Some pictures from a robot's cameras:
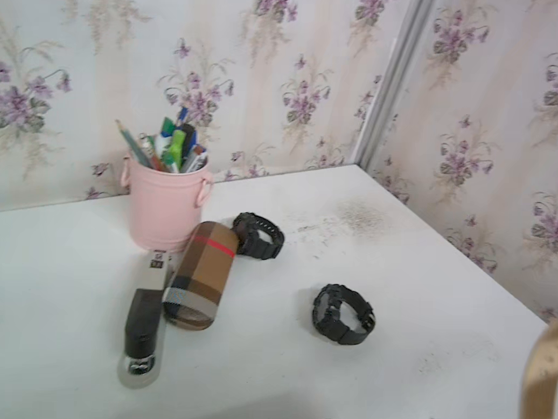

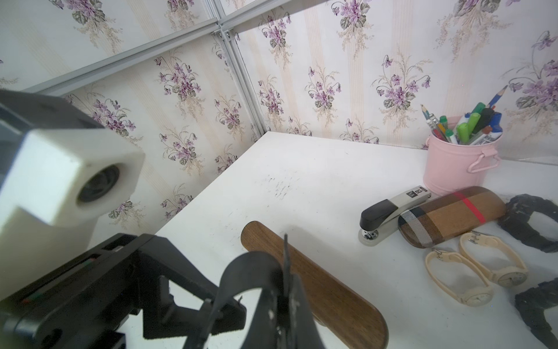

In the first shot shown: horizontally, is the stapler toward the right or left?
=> left
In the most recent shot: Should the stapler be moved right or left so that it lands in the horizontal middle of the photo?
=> left
